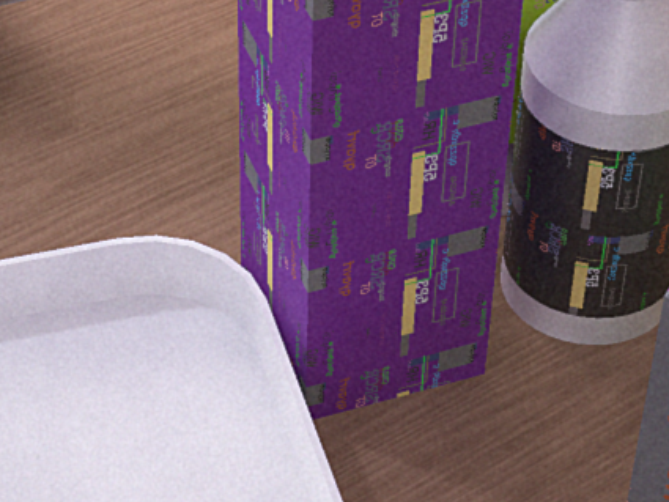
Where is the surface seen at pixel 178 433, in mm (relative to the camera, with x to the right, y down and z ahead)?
(-59, 69, 824)

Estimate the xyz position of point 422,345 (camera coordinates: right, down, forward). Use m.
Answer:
(0.033, 0.036, 0.827)

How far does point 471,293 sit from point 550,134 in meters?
0.066

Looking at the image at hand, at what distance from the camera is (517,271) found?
2.833 ft

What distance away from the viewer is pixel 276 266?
818 mm

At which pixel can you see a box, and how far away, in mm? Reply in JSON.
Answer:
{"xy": [377, 134], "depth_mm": 743}

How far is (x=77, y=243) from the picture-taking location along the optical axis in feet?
2.956

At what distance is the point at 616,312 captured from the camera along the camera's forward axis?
0.854 meters

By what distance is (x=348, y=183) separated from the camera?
2.473 feet

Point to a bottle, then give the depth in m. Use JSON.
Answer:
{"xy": [606, 142], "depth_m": 0.793}

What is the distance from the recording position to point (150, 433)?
0.824 meters

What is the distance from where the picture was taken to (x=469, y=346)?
838 millimetres

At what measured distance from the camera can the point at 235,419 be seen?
32.67 inches
